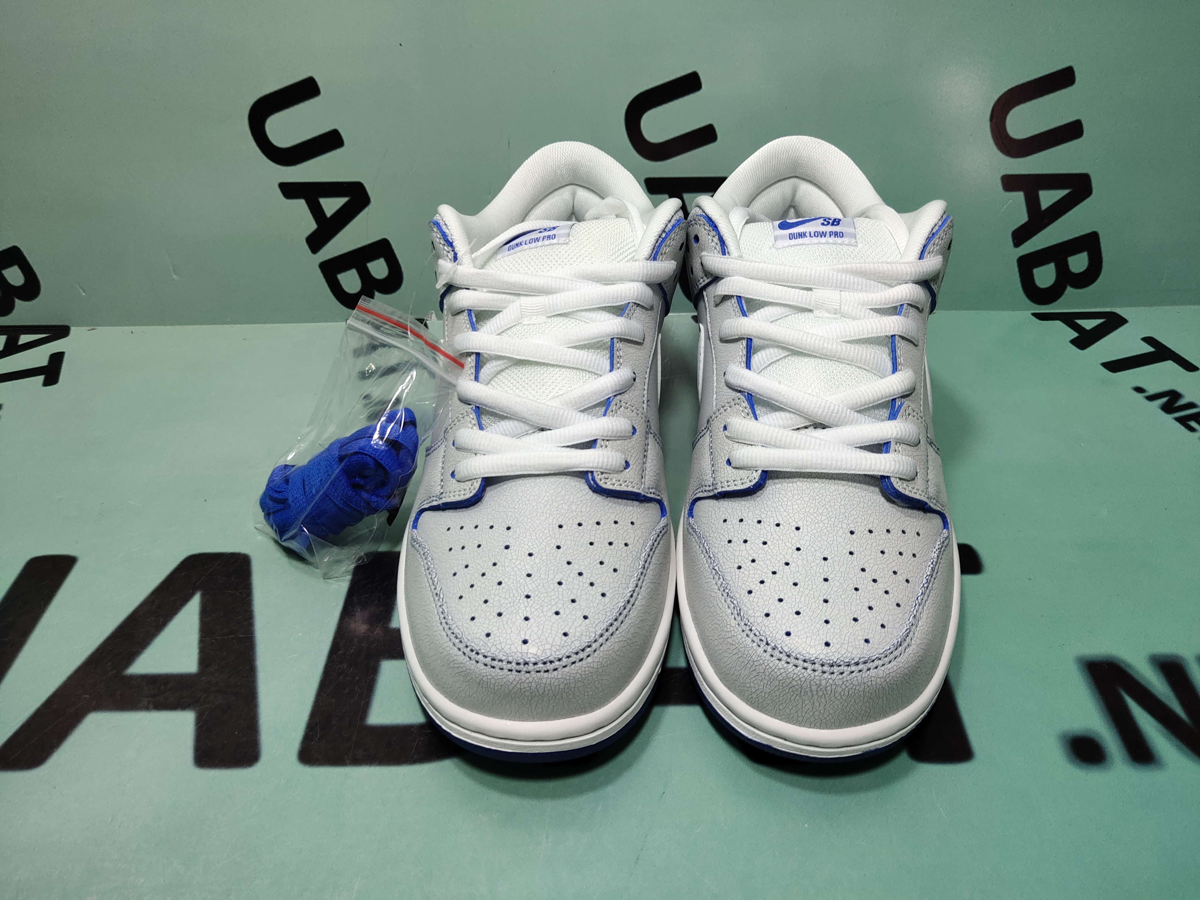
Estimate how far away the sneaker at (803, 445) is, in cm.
42.2
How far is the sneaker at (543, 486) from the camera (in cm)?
42.4
